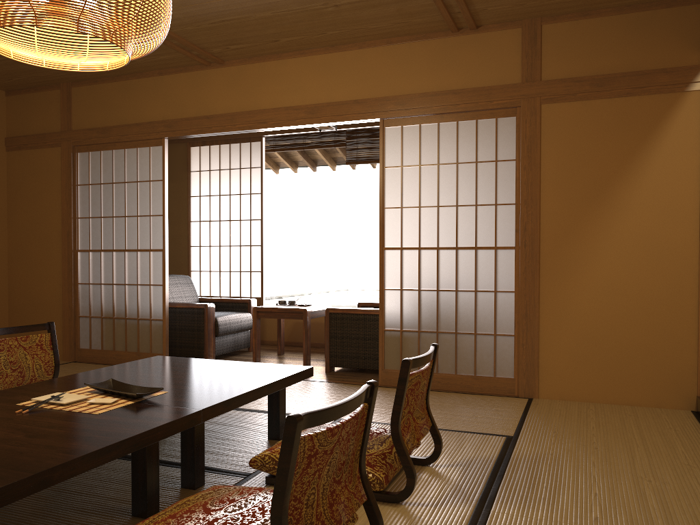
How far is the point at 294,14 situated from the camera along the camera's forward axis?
154 inches

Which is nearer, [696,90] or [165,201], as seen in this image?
[696,90]

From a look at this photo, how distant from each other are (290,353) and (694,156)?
3.82 m

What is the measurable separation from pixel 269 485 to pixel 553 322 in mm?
2315

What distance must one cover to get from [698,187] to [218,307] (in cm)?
436

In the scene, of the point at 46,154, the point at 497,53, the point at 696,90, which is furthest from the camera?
the point at 46,154

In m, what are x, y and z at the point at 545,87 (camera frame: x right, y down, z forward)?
(1.27, -1.22, 3.95)

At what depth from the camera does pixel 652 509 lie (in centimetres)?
222

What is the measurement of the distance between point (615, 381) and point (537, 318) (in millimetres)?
608

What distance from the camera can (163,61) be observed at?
15.9 ft

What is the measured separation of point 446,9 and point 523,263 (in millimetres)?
1691

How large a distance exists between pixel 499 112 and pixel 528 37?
506mm

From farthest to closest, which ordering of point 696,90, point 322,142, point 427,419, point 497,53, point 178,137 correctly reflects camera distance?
1. point 322,142
2. point 178,137
3. point 497,53
4. point 696,90
5. point 427,419

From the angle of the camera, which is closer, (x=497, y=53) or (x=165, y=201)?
(x=497, y=53)

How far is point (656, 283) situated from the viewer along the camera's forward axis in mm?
3747

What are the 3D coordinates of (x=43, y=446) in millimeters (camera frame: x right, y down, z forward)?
(-911, 509, 1801)

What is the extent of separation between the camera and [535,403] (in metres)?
3.87

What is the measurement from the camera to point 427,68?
4240mm

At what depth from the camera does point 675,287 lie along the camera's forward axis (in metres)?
3.71

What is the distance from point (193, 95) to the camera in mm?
4948

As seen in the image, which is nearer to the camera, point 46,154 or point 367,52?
point 367,52

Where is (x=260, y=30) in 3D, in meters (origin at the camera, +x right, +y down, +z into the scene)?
(-0.62, -1.69, 4.19)

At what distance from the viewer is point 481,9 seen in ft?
12.6
